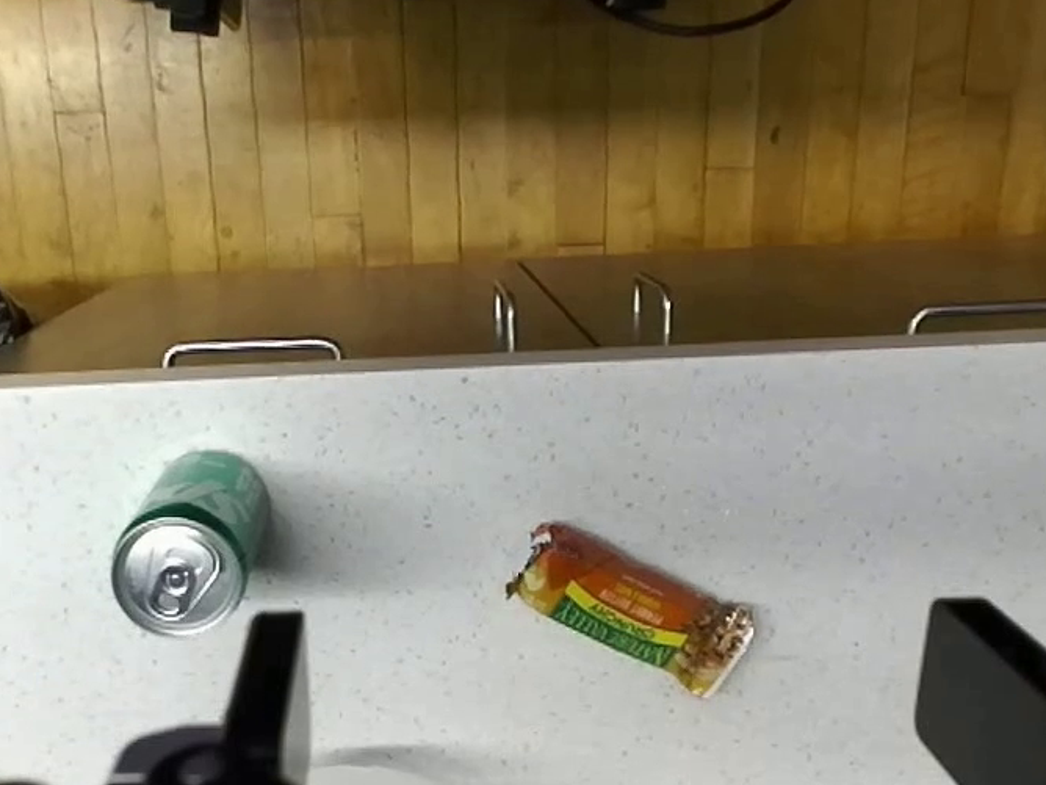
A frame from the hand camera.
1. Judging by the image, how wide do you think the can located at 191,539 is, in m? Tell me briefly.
The can located at 191,539 is approximately 0.051 meters in width.
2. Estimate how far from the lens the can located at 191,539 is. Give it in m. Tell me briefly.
The depth of the can located at 191,539 is 0.474 meters.
